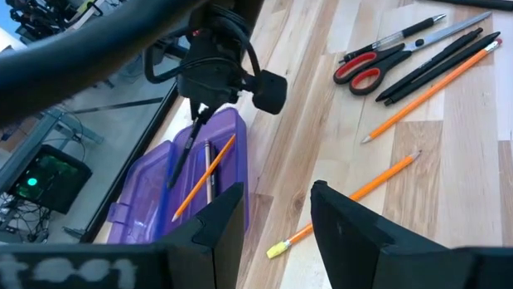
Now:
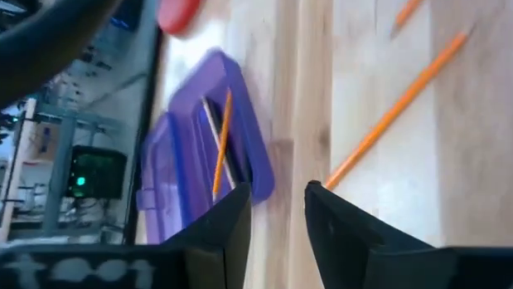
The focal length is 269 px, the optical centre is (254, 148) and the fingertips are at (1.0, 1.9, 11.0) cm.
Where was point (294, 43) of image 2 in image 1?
[295, 123]
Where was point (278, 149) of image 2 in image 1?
[258, 201]
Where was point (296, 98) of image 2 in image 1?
[285, 165]
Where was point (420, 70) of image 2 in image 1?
[379, 172]
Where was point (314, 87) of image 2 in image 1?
[301, 161]
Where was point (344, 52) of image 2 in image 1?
[330, 143]
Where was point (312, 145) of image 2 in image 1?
[288, 205]
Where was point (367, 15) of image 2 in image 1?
[353, 122]
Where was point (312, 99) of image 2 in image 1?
[297, 169]
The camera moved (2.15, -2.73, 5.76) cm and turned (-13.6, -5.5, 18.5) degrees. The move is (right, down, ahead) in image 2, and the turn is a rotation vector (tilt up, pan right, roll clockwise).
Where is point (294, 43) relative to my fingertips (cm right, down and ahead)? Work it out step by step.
In image 1: (295, 123)
Lens distortion: small
Corrected for the turn = (295, 123) rotated by (13.6, 5.5, -18.5) degrees = (303, 38)
Disparity in x = 303 - 294 = 9 px, too small to triangulate
Depth by eye ~ 31.6 cm
Right of the camera = (x - centre x) * depth / focal length = (294 - 254) * 31.6 / 269 = 4.7 cm
Down from the camera = (y - centre y) * depth / focal length = (43 - 148) * 31.6 / 269 = -12.3 cm
From the fingertips = (right, down, depth) - fingertips = (4.7, -12.3, 31.6) - (1.0, 1.9, 11.0) = (3.7, -14.2, 20.6) cm
Between the fingers? no
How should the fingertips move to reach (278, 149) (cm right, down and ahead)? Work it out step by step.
In image 1: (258, 201)
Lens distortion: small, but there's too little parallax to triangulate reliably
Depth by eye ~ 30.6 cm
Right of the camera = (x - centre x) * depth / focal length = (278 - 254) * 30.6 / 269 = 2.7 cm
Down from the camera = (y - centre y) * depth / focal length = (149 - 148) * 30.6 / 269 = 0.1 cm
From the fingertips = (right, down, depth) - fingertips = (2.7, 0.1, 30.6) - (1.0, 1.9, 11.0) = (1.7, -1.8, 19.6) cm
Between the fingers? no
